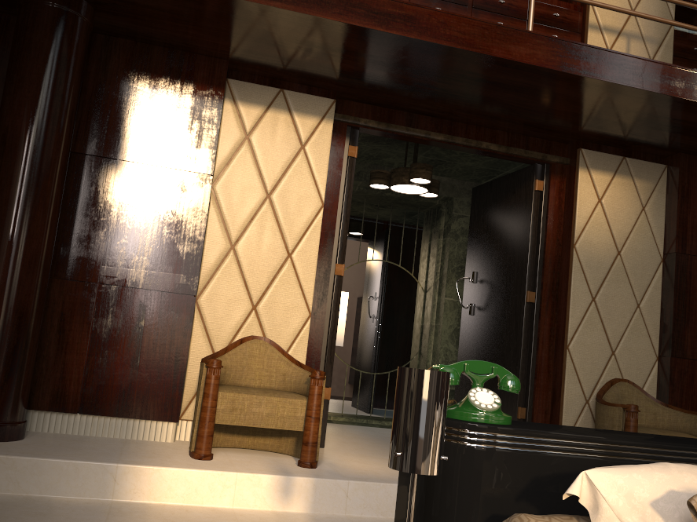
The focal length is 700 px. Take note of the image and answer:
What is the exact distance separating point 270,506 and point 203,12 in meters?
2.12

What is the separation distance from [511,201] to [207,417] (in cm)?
246

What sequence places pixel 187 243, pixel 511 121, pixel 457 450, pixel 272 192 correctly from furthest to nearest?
pixel 511 121 → pixel 272 192 → pixel 187 243 → pixel 457 450

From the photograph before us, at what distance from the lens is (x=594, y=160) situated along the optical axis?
13.6ft

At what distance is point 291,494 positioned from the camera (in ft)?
9.06

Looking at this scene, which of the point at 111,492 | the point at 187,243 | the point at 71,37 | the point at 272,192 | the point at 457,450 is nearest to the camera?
the point at 457,450

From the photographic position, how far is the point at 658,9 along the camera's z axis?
440 centimetres

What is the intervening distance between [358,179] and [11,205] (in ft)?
9.92

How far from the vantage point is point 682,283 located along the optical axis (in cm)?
412

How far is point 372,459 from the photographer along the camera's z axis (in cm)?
351

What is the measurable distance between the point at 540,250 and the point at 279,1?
215 centimetres

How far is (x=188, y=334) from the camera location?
11.0ft

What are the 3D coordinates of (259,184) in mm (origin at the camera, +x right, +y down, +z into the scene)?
(-463, -401, 3617)

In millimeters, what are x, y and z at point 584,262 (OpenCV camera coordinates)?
(1362, 9, 4067)

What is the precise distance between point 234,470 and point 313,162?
5.53 feet

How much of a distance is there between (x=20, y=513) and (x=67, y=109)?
1.68m

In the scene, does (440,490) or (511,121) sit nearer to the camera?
(440,490)

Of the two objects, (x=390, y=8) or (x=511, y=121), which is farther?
(x=511, y=121)

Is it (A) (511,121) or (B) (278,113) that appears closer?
(B) (278,113)

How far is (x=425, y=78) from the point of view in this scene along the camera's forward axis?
3.54 metres

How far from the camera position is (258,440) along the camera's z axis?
3377mm

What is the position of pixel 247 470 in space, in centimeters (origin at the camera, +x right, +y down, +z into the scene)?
(-40, 84, 278)

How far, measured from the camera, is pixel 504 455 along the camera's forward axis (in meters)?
1.42
